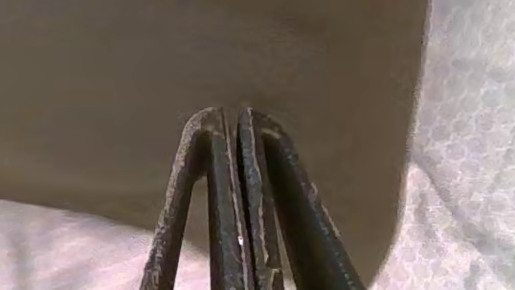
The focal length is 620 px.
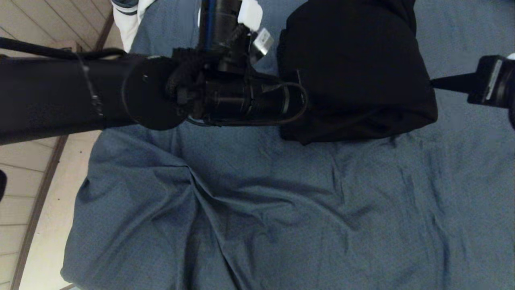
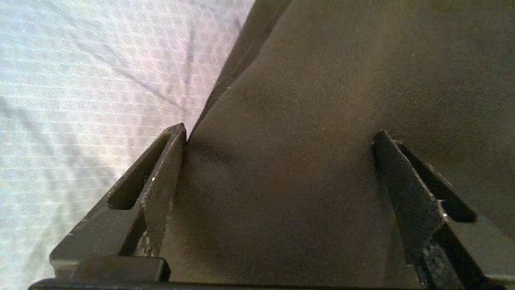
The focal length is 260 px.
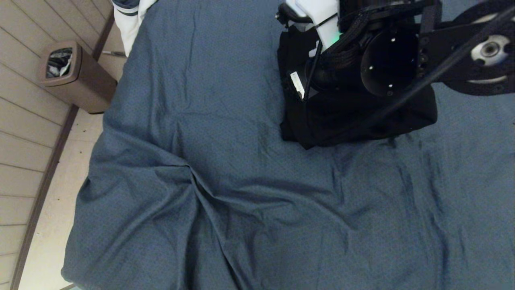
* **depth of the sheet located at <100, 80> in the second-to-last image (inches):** 6.1
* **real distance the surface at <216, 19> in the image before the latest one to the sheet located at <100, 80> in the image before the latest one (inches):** 3.2
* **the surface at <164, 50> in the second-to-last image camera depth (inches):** 6.3
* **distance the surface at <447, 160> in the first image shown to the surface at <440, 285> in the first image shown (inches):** 2.0
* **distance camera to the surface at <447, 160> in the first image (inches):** 10.2
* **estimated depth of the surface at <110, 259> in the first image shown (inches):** 11.0
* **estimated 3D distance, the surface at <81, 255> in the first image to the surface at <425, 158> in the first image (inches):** 6.2
